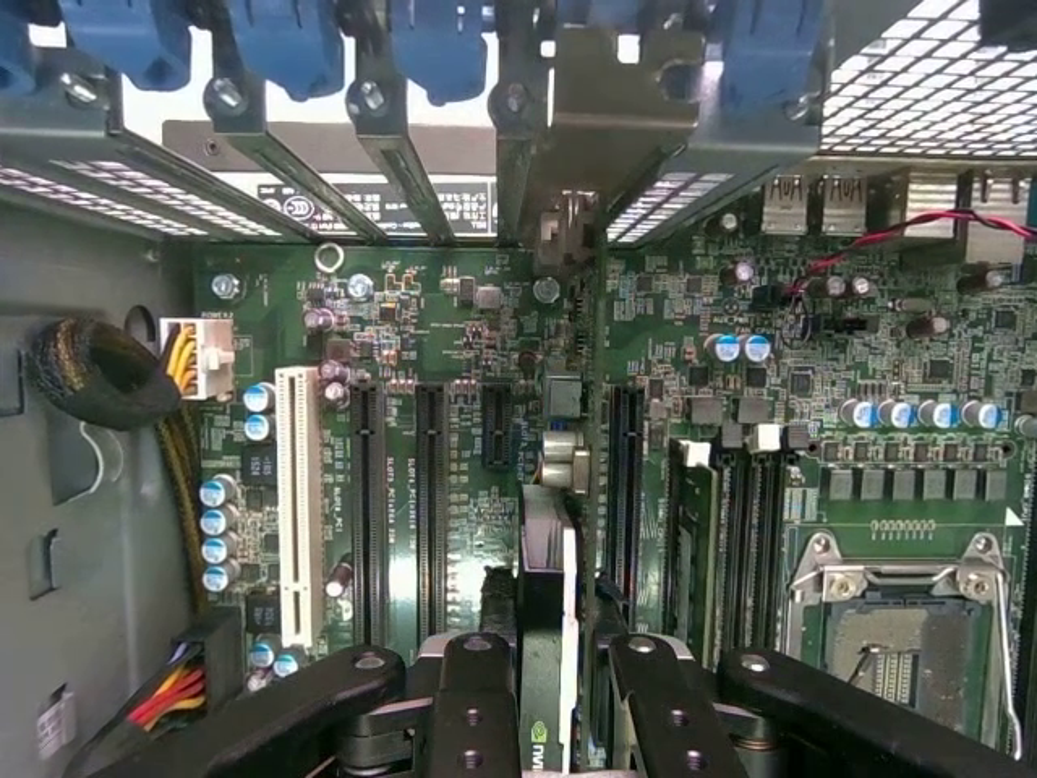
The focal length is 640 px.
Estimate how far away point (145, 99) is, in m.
0.090
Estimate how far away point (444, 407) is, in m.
0.203
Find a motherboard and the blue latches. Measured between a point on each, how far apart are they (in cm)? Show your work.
Motherboard: pixel (456, 324), depth ~ 20.1 cm
Blue latches: pixel (276, 39), depth ~ 7.7 cm
Difference across the image ~ 2.4 cm
Depth difference = 20.1 - 7.7 = 12.4 cm
Total distance = sqrt(difference across the image**2 + depth difference**2) = sqrt(2.4**2 + 12.4**2) = 12.6 cm
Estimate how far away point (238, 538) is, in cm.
20.3
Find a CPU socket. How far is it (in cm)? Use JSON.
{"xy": [900, 592], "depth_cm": 21.2}
